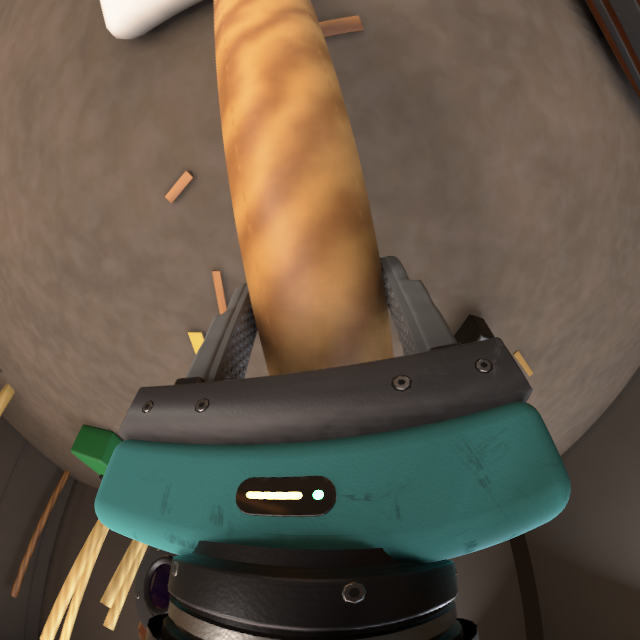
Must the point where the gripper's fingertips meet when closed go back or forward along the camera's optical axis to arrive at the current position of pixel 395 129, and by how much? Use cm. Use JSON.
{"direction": "forward", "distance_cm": 12.2}

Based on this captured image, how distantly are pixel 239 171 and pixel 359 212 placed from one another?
0.06 meters

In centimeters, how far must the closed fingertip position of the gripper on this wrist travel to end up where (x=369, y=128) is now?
25.4

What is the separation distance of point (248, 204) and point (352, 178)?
4.7cm

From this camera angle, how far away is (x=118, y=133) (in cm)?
24.9

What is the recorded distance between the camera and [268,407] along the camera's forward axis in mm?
61

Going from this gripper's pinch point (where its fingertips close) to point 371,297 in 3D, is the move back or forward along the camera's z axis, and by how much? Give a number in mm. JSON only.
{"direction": "back", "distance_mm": 33}

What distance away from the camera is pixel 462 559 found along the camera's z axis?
1.22m

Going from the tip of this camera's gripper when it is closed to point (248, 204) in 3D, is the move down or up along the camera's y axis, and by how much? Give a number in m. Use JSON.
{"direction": "up", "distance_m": 0.030}

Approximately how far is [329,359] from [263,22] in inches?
6.98

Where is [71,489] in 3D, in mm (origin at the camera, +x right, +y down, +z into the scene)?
(-2515, 1715, 1563)

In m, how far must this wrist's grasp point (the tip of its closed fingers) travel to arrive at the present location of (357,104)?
0.26

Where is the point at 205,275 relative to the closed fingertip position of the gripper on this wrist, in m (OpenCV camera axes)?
(-0.176, -0.049, 0.245)

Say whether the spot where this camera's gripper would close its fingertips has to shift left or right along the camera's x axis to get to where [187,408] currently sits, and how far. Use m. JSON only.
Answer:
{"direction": "left", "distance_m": 0.034}

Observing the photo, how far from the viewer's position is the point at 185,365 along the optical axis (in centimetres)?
51.9

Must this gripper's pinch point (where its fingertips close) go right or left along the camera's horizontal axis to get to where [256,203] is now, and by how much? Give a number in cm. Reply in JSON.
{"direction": "left", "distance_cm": 2.5}

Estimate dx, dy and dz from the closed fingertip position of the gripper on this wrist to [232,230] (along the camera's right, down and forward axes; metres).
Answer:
(-0.121, -0.105, 0.204)

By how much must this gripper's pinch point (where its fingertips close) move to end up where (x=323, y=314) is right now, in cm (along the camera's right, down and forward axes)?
(0.3, 1.8, -4.2)

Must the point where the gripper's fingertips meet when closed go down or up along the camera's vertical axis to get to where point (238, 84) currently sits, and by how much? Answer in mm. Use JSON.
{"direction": "up", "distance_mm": 92}

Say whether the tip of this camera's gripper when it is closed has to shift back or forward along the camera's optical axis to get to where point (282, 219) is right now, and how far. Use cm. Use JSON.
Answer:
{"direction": "back", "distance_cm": 4.8}
